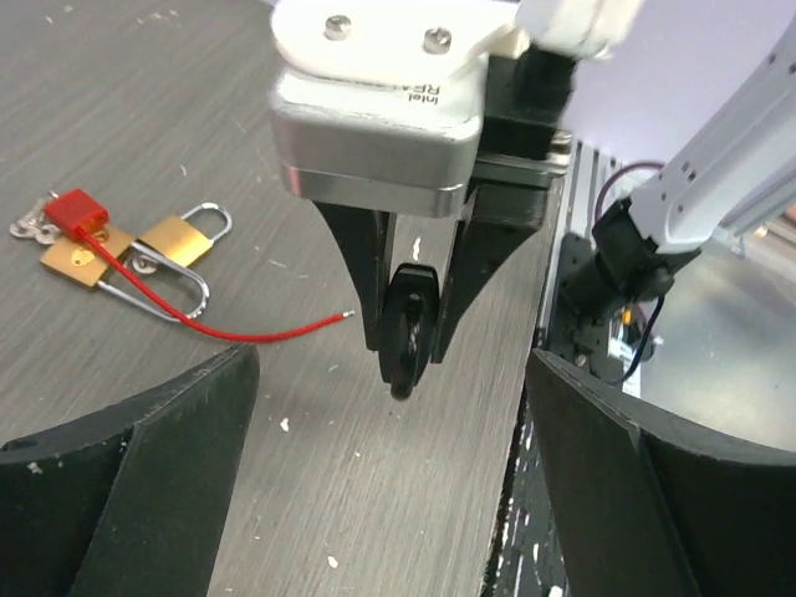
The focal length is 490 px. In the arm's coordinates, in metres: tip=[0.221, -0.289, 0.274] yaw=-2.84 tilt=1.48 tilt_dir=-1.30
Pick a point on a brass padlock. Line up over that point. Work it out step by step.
Brass padlock: at (175, 239)
Going straight down, the gripper lands at: (290, 511)
Error right in the image ≈ -0.127 m
Error up in the image ≈ 0.207 m
Image right, in the arm's axes = (cos(yaw), sin(yaw)) = (cos(-2.84), sin(-2.84)) = (-0.955, -0.297)
Image up, in the arm's axes = (-sin(yaw), cos(yaw)) = (0.297, -0.955)
Move = error right · image right + error up · image up = -0.127 · (-0.955, -0.297) + 0.207 · (0.297, -0.955) = (0.183, -0.160) m
New position = tip + move = (0.221, -0.289) + (0.183, -0.160) = (0.404, -0.449) m
Length of the move = √(0.183² + (-0.160)²) = 0.243 m
Lined up before the move (within 0.02 m)? 0.243 ≥ 0.02, so no
